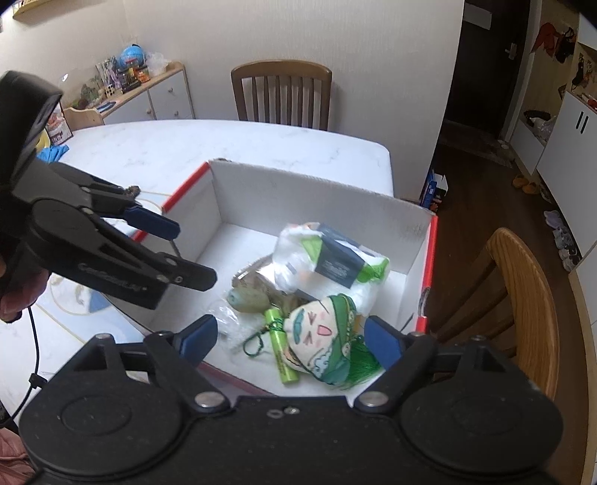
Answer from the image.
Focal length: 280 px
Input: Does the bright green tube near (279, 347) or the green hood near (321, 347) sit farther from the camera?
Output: That would be the bright green tube.
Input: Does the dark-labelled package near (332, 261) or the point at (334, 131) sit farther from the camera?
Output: That would be the point at (334, 131).
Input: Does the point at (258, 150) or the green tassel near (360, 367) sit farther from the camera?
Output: That would be the point at (258, 150).
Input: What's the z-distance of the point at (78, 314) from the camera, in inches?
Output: It's about 12.4 in away.
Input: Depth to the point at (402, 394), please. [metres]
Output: Maybe 0.059 m.
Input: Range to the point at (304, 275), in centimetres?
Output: Approximately 26.7 cm.
